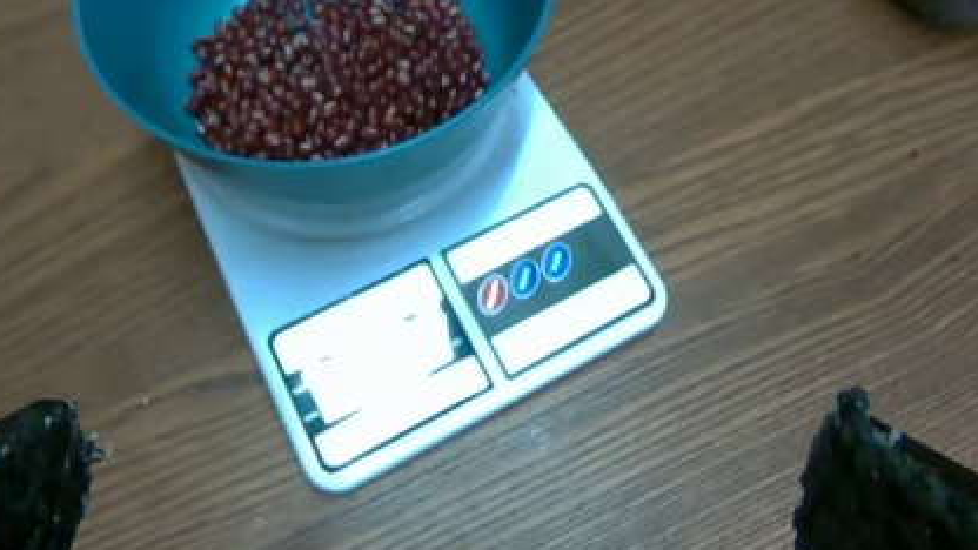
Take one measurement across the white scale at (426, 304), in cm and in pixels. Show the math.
Physical size ≈ 15.1 cm
Opposite edges: (247, 331), (600, 182)
Size in the image = √((600 − 247)² + (331 − 182)²) = 383 px
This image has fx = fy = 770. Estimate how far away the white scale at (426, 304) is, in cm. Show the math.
Distance from the camera = focal length × physical size ÷ size in the image = 770 × 15.1 ÷ 383 = 30.4 cm
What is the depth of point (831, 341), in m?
0.305
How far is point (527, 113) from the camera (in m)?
0.329
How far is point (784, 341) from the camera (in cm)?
30.5
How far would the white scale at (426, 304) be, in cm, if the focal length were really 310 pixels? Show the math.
Distance from the camera = focal length × physical size ÷ size in the image = 310 × 15.1 ÷ 383 = 12.2 cm
